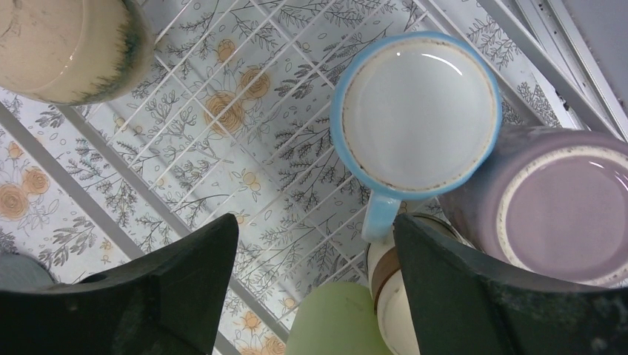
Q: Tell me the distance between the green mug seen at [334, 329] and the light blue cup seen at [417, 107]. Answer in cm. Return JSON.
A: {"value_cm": 14.6}
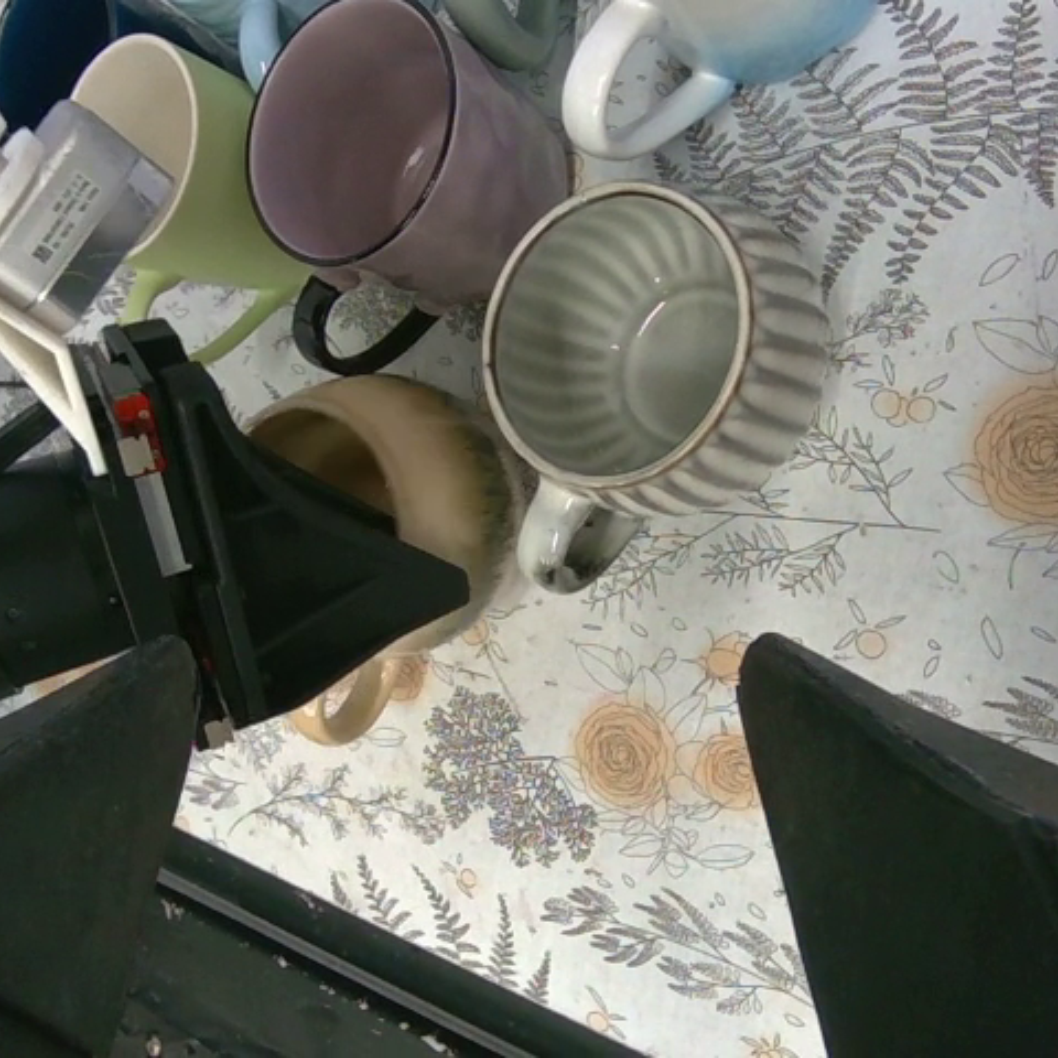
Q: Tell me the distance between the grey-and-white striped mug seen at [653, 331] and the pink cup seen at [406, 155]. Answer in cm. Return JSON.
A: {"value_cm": 13.5}
